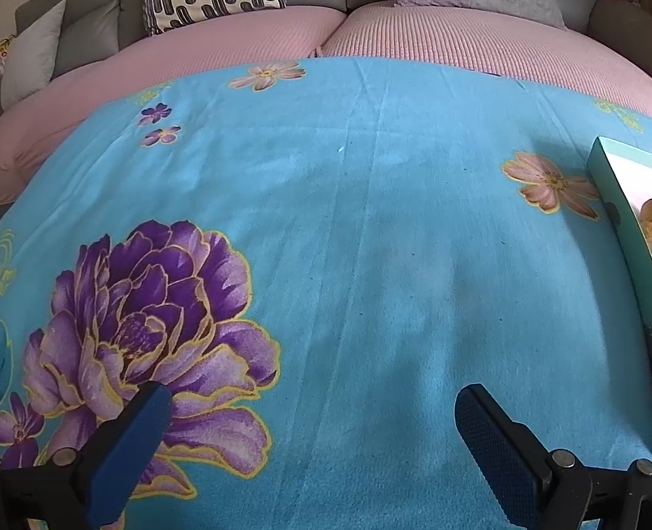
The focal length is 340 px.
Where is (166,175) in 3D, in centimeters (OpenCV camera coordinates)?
(-12.8, -7.4, 24.9)

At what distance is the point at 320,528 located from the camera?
0.102 meters

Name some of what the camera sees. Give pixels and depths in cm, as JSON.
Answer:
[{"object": "bare blue floral tablecloth", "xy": [361, 237], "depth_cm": 18.9}]

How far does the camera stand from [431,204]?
7.91 inches

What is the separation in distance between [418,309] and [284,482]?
9.9 cm

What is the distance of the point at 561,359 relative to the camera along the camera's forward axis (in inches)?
5.20

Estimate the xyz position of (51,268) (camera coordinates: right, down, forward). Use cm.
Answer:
(-20.7, -0.1, 19.7)

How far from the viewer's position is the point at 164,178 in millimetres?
248

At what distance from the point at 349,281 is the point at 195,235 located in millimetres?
102

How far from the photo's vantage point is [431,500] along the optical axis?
0.104 metres

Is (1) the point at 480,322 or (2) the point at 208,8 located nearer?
(1) the point at 480,322

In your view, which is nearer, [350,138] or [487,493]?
[487,493]

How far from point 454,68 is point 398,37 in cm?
15.6

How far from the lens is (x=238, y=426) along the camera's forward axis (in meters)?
0.132

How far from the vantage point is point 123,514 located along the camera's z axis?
0.337 ft

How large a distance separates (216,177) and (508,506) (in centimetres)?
25.3

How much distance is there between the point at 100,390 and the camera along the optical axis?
143 mm

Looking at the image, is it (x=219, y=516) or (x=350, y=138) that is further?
(x=350, y=138)
